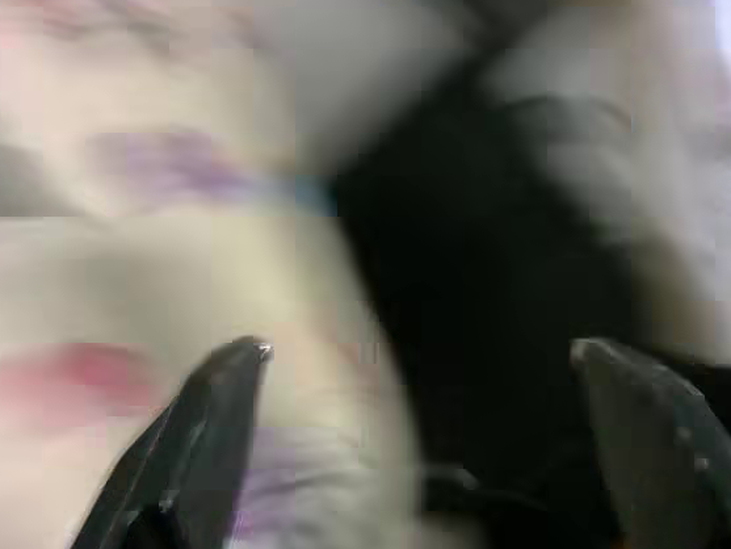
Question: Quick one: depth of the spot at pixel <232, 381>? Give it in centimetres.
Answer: Its depth is about 9.1 cm.

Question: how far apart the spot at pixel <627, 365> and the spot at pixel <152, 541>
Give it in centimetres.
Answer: It's about 7.9 cm.

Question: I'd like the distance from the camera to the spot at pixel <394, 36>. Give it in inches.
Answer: It's roughly 36.1 in from the lens.

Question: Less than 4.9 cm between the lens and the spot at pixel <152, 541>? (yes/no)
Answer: No.

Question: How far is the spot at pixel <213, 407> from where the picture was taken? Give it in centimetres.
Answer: Looks like 8.2 cm.

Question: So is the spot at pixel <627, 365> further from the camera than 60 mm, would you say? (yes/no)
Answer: Yes.

